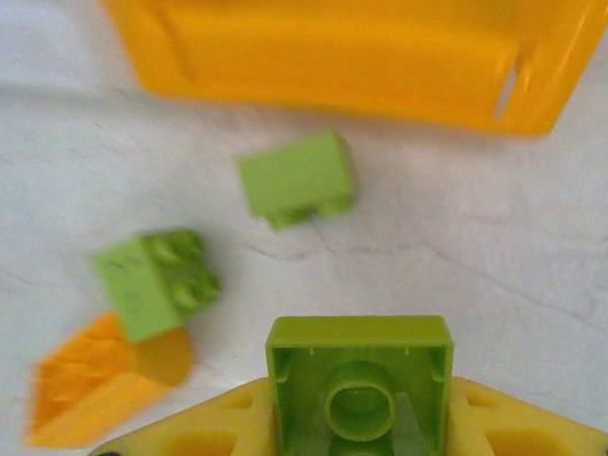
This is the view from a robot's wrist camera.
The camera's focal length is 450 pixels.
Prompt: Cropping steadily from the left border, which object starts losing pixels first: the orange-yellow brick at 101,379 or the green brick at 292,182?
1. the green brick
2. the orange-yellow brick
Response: 2

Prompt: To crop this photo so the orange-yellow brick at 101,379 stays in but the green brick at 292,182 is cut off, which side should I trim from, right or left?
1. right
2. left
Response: 1

